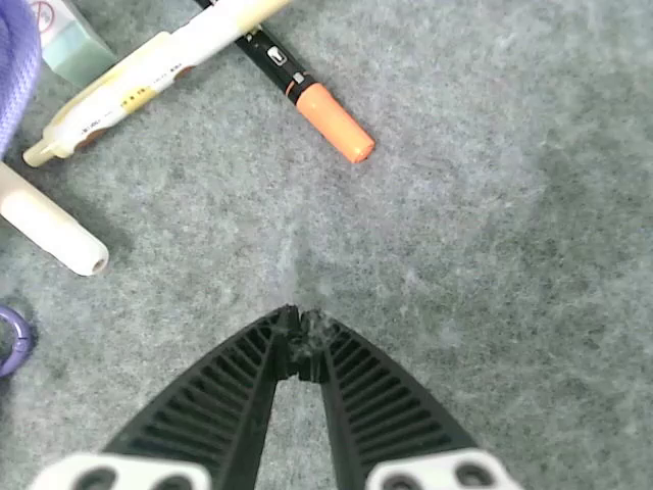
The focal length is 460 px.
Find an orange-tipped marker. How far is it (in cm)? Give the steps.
Location: (330, 123)
Opposite edges: (304, 91), (366, 157)
Span in the image = sqrt((366 - 304)^2 + (157 - 91)^2) = 91 px
Physical span ≈ 2.8 cm
Distance = focal length * physical span / span in the image = 460 * 2.8 / 91 = 14.2 cm
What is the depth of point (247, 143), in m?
0.148
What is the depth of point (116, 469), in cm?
7.1
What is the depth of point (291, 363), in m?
0.117
